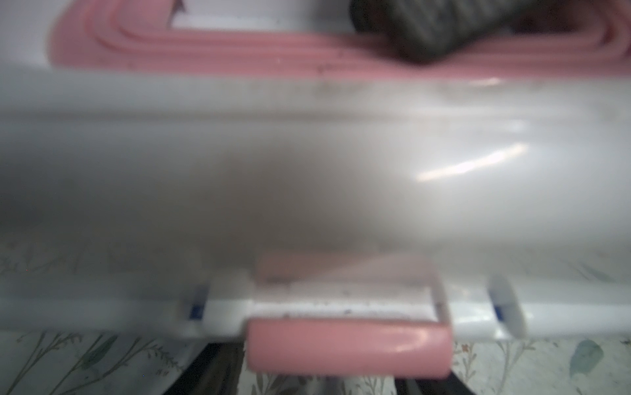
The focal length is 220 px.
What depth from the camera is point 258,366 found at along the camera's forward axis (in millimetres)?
53

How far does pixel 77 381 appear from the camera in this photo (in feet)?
0.38

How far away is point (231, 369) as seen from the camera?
0.08 meters

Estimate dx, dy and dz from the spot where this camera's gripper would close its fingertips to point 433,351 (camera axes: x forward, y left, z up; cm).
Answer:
(-3.9, -3.0, 1.5)

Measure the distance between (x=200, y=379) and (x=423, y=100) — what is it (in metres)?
0.08

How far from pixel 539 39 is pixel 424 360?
7.1 centimetres

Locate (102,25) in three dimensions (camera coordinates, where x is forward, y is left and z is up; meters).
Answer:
(0.047, 0.045, 0.034)

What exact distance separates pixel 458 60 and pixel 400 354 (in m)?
0.06

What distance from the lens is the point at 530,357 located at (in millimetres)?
120

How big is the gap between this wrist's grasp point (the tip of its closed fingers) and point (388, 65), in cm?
9.2

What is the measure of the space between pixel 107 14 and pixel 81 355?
16.0 cm

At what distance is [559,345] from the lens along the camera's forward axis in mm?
122

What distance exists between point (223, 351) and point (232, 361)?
11 millimetres

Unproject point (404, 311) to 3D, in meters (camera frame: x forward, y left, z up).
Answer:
(0.055, -0.022, -0.027)

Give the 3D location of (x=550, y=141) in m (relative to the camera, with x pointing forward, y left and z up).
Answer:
(0.040, -0.042, 0.010)

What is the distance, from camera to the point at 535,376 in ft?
0.38

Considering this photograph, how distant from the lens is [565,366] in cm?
11.8

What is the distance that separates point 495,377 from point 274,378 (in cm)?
11.6

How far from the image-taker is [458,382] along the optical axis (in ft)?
0.20

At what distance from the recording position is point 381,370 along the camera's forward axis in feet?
0.17
